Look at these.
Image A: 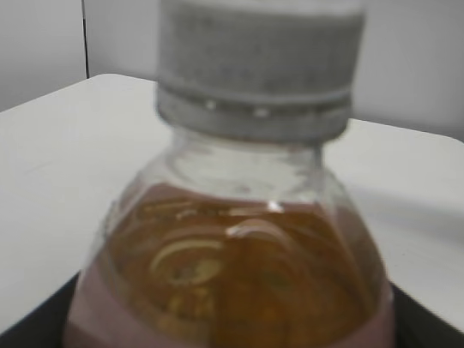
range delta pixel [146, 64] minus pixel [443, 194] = 22.7 centimetres.
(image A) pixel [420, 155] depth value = 48.0 centimetres.
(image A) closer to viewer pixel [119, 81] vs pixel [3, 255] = Pixel [3, 255].
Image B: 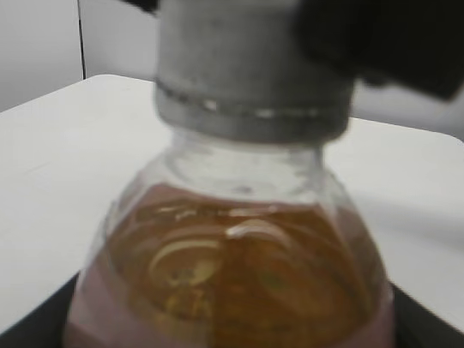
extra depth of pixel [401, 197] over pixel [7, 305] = 14.2 centimetres.
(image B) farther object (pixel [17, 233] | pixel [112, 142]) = Pixel [112, 142].
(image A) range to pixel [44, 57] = 59.9 centimetres.
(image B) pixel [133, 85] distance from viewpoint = 62.2 centimetres.
